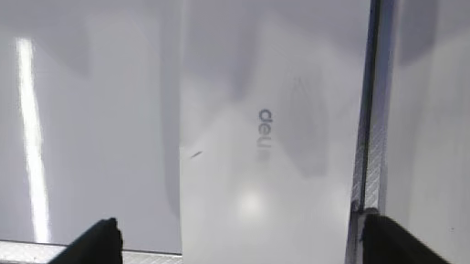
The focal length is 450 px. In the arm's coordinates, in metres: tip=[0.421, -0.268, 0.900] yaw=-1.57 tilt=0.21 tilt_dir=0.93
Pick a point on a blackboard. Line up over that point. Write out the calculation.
Blackboard: pixel (69, 86)
Where the gripper would land: (257, 188)
Offset right in the picture ~ -0.089 m
Offset up in the picture ~ 0.028 m
Picture right, in the arm's axes = (cos(yaw), sin(yaw)) = (cos(-1.57), sin(-1.57)) = (0.001, -1.000)
Picture up, in the arm's axes = (-sin(yaw), cos(yaw)) = (1.000, 0.001)
Move = offset right * picture right + offset up * picture up = -0.089 * (0.001, -1.000) + 0.028 * (1.000, 0.001) = (0.028, 0.089) m
Target = tip + move = (0.421, -0.268) + (0.028, 0.089) = (0.449, -0.179) m
Length of the move = sqrt(0.028**2 + 0.089**2) = 0.093 m
Already lined up (within 0.02 m)? 0.093 >= 0.02, so no
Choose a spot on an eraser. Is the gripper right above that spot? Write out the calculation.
Eraser: pixel (269, 123)
Where the gripper would land: (257, 188)
Offset right in the picture ~ 0.004 m
Offset up in the picture ~ 0.024 m
Picture right, in the arm's axes = (cos(yaw), sin(yaw)) = (cos(-1.57), sin(-1.57)) = (0.001, -1.000)
Picture up, in the arm's axes = (-sin(yaw), cos(yaw)) = (1.000, 0.001)
Move = offset right * picture right + offset up * picture up = 0.004 * (0.001, -1.000) + 0.024 * (1.000, 0.001) = (0.024, -0.004) m
Target = tip + move = (0.421, -0.268) + (0.024, -0.004) = (0.445, -0.272) m
Length of the move = sqrt(0.024**2 + (-0.004)**2) = 0.024 m
Lined up (within 0.02 m)? 0.024 >= 0.02, so no
